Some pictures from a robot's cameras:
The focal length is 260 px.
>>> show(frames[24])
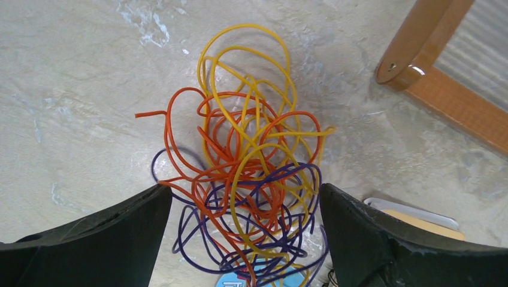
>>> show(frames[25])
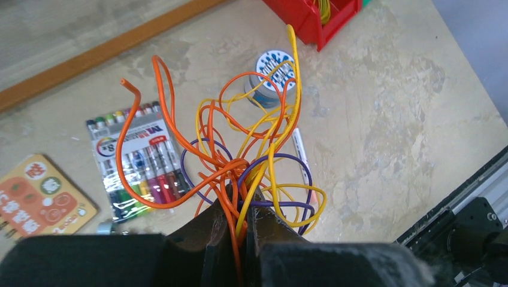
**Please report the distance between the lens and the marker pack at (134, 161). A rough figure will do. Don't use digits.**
Thirteen inches.

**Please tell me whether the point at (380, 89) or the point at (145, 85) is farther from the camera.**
The point at (380, 89).

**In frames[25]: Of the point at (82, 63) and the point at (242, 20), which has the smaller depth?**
The point at (82, 63).

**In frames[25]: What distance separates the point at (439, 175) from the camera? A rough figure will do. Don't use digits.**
Eighteen inches.

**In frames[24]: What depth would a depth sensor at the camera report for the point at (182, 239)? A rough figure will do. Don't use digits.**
Eight inches.

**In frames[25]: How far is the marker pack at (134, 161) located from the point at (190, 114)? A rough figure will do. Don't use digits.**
Four inches.

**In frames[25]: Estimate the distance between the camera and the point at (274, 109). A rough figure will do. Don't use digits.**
Fifteen inches.

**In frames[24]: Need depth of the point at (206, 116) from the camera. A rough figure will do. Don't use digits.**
Seven inches.

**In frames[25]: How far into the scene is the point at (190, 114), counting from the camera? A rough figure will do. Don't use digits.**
Fifteen inches.

